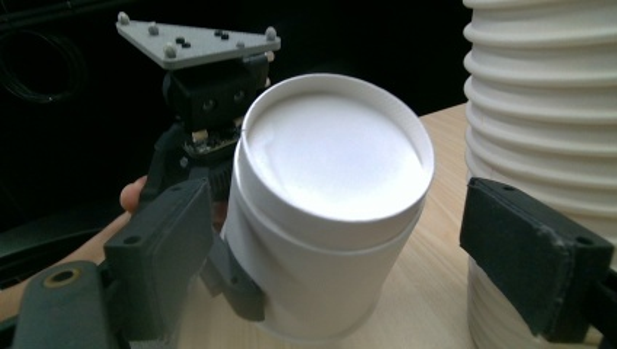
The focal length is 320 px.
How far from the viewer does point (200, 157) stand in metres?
0.18

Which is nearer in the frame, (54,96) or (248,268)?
(248,268)

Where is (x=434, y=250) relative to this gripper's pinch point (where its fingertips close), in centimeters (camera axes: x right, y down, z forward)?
(10.1, 5.8, 16.1)

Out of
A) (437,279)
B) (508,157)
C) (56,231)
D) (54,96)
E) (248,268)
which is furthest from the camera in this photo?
(54,96)

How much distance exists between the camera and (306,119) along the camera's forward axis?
0.286ft

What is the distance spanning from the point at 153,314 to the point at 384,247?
0.192 feet

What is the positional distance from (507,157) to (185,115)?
15.5 cm

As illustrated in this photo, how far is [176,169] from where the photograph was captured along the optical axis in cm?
17.0

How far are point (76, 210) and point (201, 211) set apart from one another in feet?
1.32

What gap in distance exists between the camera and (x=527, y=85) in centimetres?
10.4

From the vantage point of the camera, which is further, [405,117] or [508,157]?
[508,157]

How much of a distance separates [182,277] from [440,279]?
0.22 m

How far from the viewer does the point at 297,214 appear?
71 millimetres

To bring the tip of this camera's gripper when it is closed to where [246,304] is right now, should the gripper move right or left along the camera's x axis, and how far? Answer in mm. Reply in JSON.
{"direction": "left", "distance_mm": 29}

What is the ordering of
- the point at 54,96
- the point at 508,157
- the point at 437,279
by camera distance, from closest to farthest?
the point at 508,157 → the point at 437,279 → the point at 54,96

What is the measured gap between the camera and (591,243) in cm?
7.2

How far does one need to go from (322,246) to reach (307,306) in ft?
0.10

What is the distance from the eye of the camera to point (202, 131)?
0.18m

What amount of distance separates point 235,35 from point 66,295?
0.478 feet

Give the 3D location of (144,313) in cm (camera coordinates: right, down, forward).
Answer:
(-3.8, 3.3, 7.4)

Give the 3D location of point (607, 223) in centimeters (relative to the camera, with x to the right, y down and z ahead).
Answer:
(10.5, 1.7, 11.0)

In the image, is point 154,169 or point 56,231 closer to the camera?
point 154,169

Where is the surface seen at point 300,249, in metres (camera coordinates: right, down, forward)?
(-0.002, 0.018, 0.078)

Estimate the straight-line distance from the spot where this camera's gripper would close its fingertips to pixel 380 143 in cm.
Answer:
3.2

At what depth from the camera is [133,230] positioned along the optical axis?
77 millimetres

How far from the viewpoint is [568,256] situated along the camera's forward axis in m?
0.07

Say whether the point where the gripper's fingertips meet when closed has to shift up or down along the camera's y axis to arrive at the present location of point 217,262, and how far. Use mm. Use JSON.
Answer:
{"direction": "down", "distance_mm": 22}
